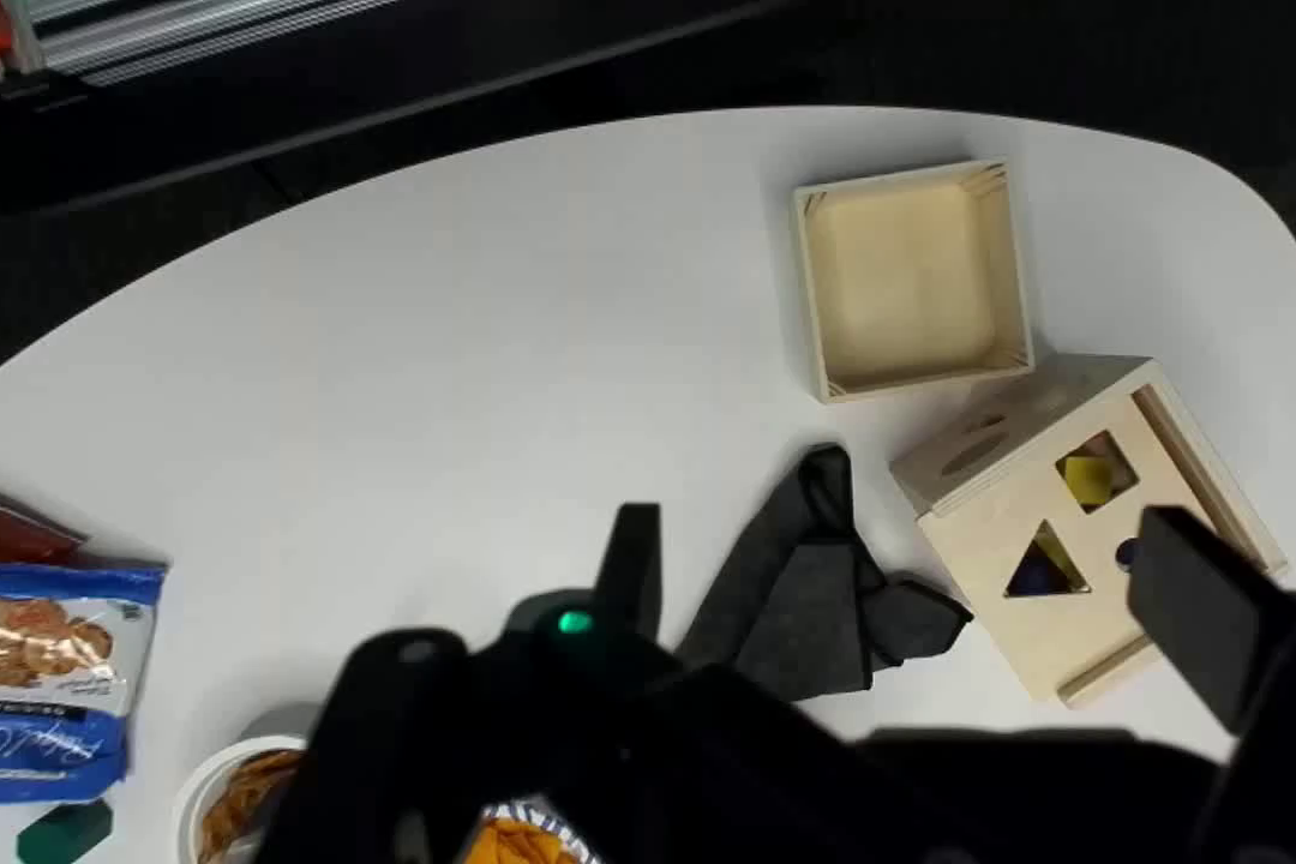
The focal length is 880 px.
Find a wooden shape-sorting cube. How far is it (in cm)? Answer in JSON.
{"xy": [1097, 403], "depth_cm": 46.5}
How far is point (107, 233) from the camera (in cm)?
125.9
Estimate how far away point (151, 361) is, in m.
0.605
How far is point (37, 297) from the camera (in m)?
1.274
